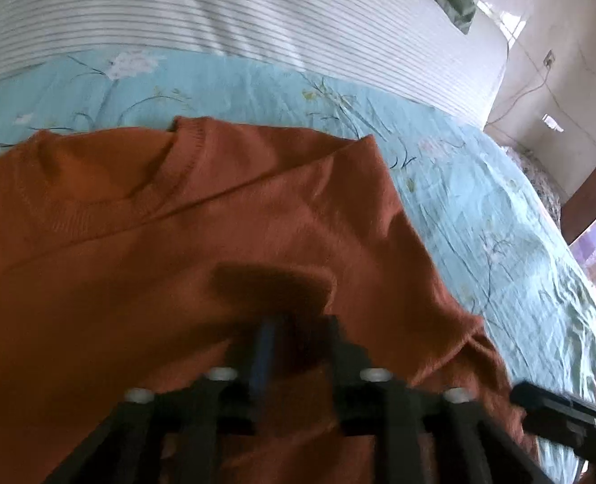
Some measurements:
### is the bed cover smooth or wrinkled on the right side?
it's wrinkled, with lots of small creases.

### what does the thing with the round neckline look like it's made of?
soft knit fabric

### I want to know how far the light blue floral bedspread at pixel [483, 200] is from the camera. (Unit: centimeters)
around 31.3 cm

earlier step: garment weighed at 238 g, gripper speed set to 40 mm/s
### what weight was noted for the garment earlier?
238 g

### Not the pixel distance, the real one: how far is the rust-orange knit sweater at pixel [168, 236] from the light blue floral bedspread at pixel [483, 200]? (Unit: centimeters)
around 36.9 cm

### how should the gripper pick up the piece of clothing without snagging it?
pinch a loose fold gently and lift slowly so the fabric doesn't stretch or catch.

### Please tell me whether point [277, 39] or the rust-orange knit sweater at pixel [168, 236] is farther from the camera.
point [277, 39]

